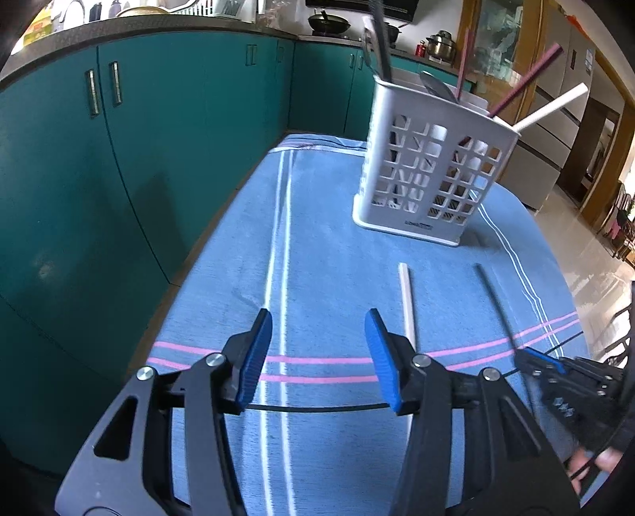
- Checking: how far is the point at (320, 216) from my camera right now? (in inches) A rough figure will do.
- roughly 11 inches
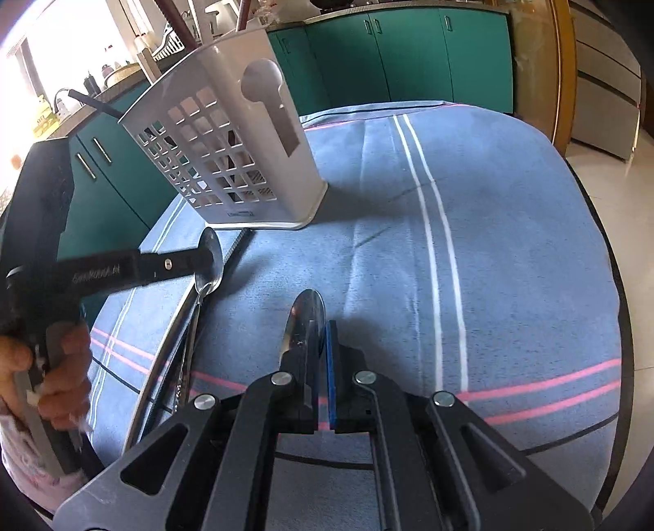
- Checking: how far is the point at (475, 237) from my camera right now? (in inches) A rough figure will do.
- roughly 6 inches
